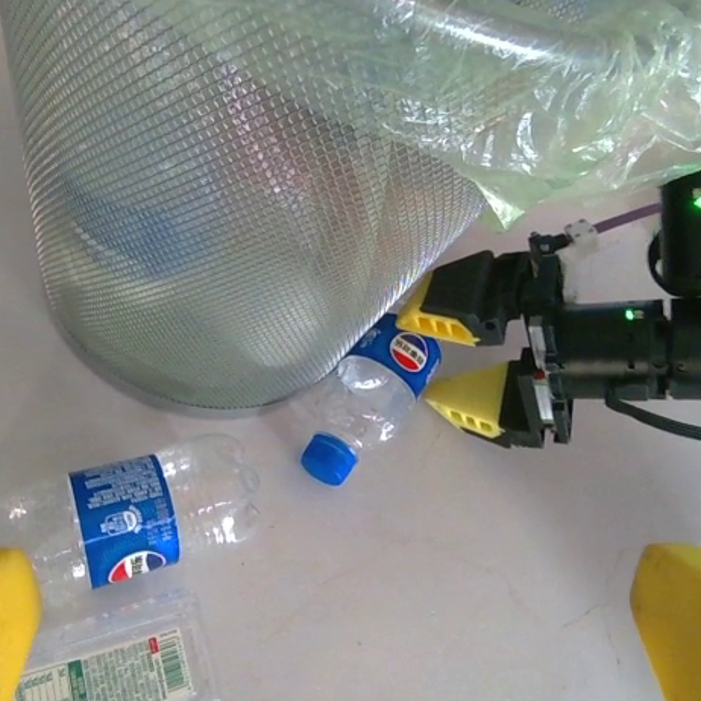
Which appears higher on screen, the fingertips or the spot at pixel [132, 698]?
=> the fingertips
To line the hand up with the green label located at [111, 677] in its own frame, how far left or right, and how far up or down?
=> left: 8.6 centimeters / down: 14.4 centimeters
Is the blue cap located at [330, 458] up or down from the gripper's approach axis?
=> down
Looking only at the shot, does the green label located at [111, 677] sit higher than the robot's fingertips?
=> no
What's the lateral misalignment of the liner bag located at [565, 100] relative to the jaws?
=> right: 6.5 centimeters
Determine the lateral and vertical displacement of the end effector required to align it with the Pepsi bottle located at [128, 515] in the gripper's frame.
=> left: 9.1 centimeters / down: 10.9 centimeters
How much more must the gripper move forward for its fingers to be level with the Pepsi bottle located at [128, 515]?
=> 14.1 centimeters
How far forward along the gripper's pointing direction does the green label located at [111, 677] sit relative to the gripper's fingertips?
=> 8.6 centimeters
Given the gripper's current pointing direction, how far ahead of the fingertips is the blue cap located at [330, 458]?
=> 22.4 centimeters
